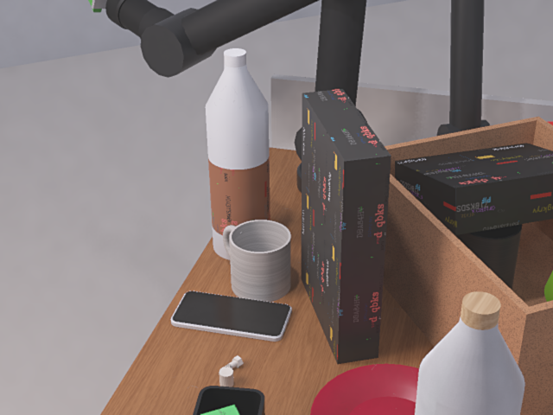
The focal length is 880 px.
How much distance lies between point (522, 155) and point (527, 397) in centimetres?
38.7

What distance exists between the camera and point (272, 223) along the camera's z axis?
1.248m

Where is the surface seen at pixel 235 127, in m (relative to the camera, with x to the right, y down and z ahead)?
(-0.056, -0.109, 1.197)

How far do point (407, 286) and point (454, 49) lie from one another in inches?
15.66

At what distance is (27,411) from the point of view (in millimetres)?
2288

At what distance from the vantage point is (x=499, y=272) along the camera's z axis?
1.188m

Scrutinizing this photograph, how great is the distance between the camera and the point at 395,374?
1.072 meters

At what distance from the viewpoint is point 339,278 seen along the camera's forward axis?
1048mm

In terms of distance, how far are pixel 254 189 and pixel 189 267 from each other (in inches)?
63.89

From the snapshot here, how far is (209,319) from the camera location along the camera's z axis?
1179 mm

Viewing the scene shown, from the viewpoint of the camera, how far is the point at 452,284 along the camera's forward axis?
106.1 centimetres

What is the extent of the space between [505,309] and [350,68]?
0.529 m

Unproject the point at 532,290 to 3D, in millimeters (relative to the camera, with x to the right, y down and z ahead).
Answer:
(359, 116, 1237)

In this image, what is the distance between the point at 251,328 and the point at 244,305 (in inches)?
1.97

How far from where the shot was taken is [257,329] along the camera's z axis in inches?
45.64

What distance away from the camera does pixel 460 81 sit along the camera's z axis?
1.359 m

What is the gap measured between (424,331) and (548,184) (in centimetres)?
24.9

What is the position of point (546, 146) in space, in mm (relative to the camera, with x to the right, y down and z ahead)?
(401, -91, 1313)
